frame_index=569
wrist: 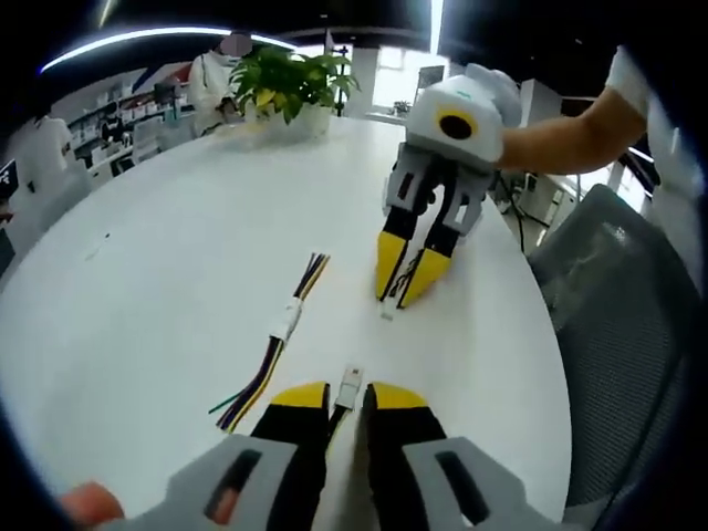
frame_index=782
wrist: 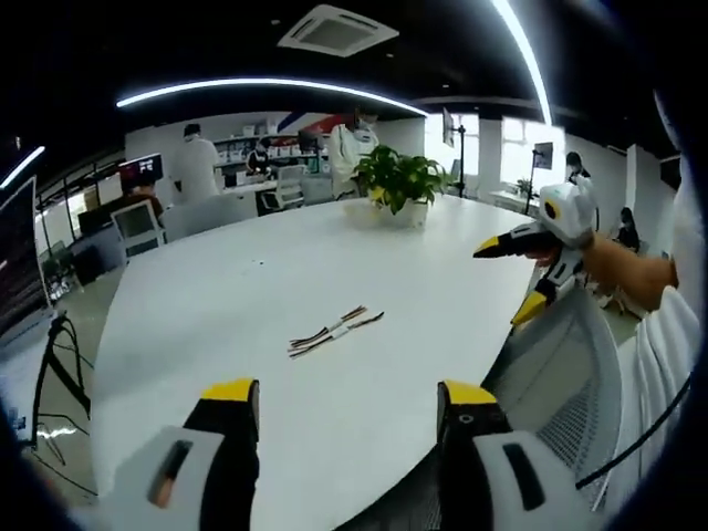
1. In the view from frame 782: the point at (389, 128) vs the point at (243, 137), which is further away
point at (389, 128)
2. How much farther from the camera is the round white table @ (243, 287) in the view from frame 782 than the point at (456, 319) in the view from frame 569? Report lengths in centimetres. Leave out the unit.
34.2
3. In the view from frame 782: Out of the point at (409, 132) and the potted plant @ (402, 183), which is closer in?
potted plant @ (402, 183)
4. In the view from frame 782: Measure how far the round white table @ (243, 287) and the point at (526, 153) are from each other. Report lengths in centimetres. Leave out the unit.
572.5
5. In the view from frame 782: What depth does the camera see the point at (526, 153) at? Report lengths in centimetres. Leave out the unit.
353.2
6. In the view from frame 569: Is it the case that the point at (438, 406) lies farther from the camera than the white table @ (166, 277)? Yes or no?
No
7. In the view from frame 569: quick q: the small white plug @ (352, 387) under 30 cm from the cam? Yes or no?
Yes
